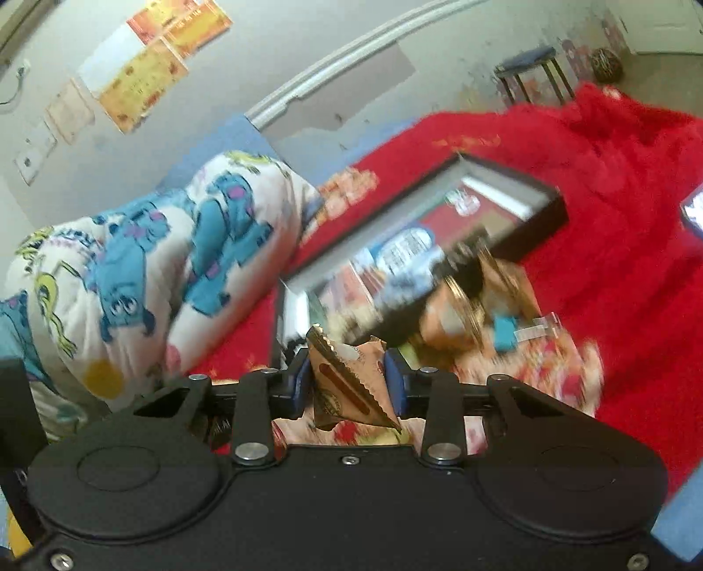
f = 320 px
Seen from the camera, which is farther off, point (486, 97) or point (574, 112)?
point (486, 97)
How much further away from here is point (198, 141) than point (88, 264), in cm? Digits only.
61
Distance from camera to point (292, 101): does it exceed 50 centimeters? Yes or no?
Yes.
Ranking point (252, 402) and point (225, 47) by distance from the camera, which comes out farther?
point (225, 47)
Point (88, 264) to point (225, 47), how far, in cm? Digits only.
103
